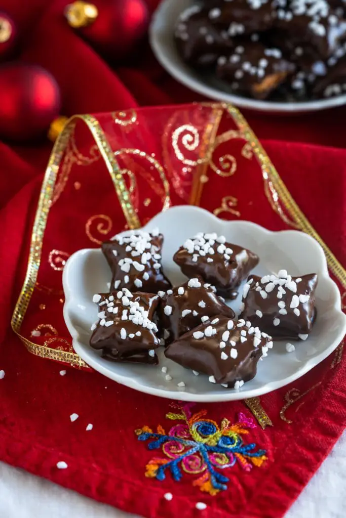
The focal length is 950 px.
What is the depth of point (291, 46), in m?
0.540
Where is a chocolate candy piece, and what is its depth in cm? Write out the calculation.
Location: (221, 350)
Endpoints: (164, 351), (272, 345)
Size in the image = √((272 − 164)² + (351 − 345)²) = 108 px
True size ≈ 4.5 cm
Distance from the camera = focal length × true size ÷ size in the image = 950 × 4.5 ÷ 108 = 39.6 cm
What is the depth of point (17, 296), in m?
0.452
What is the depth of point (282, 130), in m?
0.553
